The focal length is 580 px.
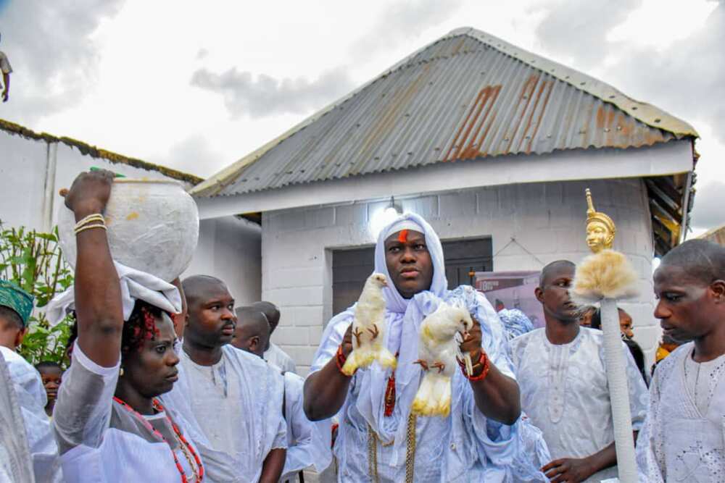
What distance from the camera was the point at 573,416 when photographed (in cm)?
288

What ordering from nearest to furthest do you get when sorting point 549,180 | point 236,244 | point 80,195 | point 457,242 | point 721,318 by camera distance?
1. point 80,195
2. point 721,318
3. point 549,180
4. point 457,242
5. point 236,244

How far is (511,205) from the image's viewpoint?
573 cm

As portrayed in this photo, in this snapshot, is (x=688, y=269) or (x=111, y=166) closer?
(x=688, y=269)

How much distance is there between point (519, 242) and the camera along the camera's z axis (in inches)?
223

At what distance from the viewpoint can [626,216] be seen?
5.61 m

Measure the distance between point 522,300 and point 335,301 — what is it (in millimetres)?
2288

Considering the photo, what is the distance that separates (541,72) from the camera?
6.79 meters

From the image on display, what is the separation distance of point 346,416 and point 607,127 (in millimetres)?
4039

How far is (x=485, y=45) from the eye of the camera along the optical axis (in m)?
7.96

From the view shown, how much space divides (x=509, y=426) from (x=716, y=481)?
0.71m

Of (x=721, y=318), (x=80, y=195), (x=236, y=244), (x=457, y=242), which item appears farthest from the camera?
(x=236, y=244)

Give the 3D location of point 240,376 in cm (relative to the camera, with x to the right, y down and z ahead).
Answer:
(-58, 64, 274)

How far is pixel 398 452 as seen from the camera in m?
2.30

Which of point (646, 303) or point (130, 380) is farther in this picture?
point (646, 303)

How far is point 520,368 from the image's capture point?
3.11 meters

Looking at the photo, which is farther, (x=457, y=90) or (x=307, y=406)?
(x=457, y=90)

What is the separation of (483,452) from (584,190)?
12.8 feet

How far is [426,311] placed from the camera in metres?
2.41

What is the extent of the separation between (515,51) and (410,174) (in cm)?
298

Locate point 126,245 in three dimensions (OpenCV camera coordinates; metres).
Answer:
(-0.65, 0.01, 1.60)

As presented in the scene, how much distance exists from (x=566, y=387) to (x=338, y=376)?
1.35 meters

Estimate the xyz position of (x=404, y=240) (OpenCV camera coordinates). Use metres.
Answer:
(0.18, -0.01, 2.51)
